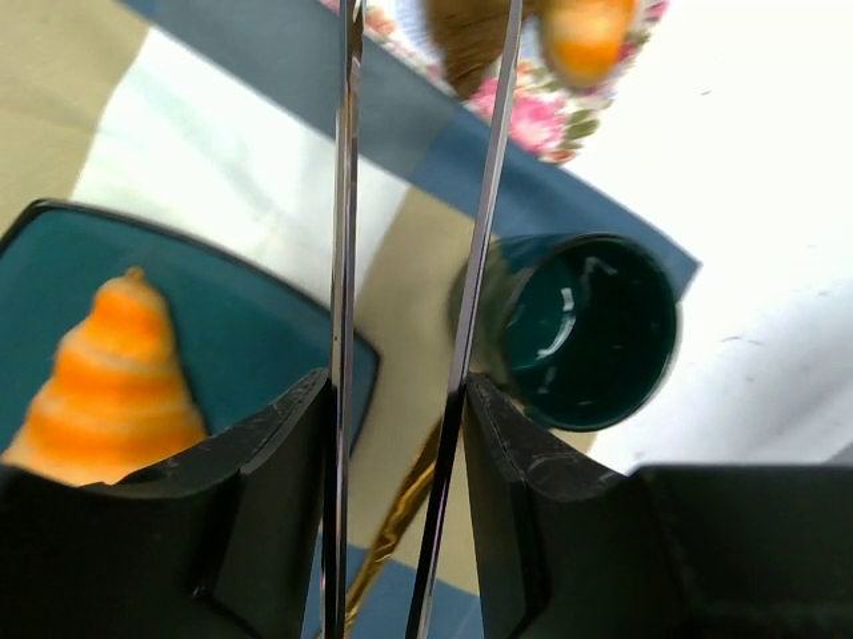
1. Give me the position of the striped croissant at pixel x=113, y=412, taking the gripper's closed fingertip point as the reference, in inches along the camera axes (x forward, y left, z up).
(2.5, 4.7, -0.8)
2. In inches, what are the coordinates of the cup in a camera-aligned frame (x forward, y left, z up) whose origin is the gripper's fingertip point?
(6.1, -3.9, 0.5)
